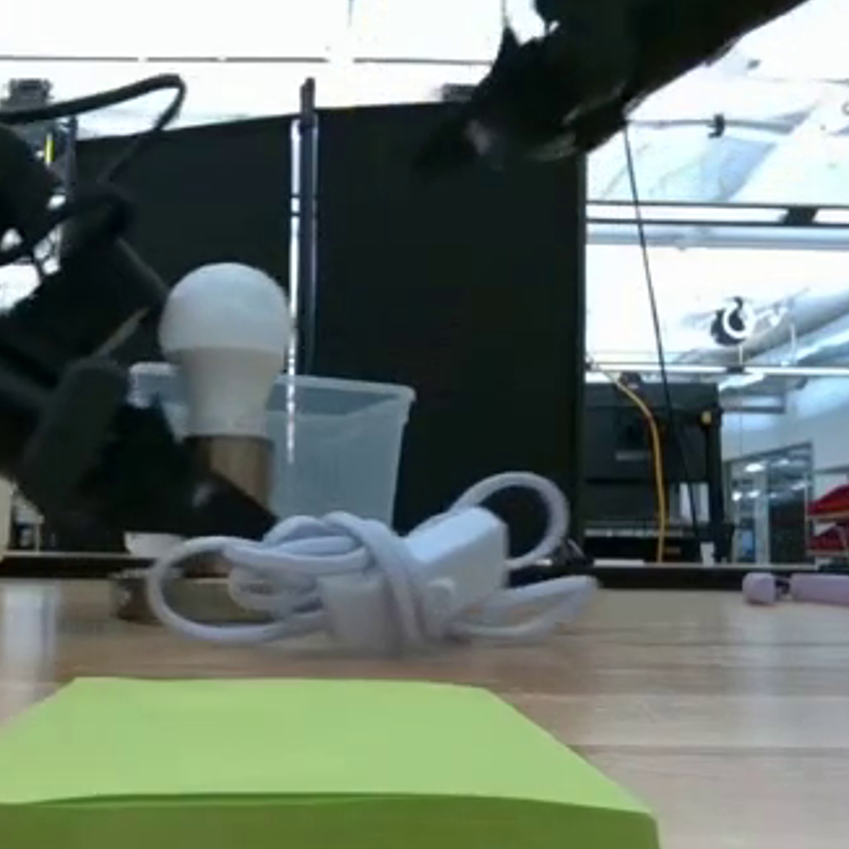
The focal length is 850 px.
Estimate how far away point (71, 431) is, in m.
0.28
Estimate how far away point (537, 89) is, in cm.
36.1
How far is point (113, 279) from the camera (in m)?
0.35
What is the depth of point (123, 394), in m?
0.29
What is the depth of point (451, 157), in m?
0.40
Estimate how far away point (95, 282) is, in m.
0.35
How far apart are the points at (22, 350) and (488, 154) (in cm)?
22.8
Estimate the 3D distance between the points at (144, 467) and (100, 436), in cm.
6.4
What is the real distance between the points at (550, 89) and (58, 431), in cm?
24.9
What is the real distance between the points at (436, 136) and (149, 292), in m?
0.16
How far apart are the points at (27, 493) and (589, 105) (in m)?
0.24
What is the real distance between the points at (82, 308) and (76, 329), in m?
0.01
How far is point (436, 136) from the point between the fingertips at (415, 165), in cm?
2.0
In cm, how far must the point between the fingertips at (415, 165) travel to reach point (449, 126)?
2.7
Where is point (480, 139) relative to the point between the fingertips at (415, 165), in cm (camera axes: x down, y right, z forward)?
-0.2, 2.7, -2.7
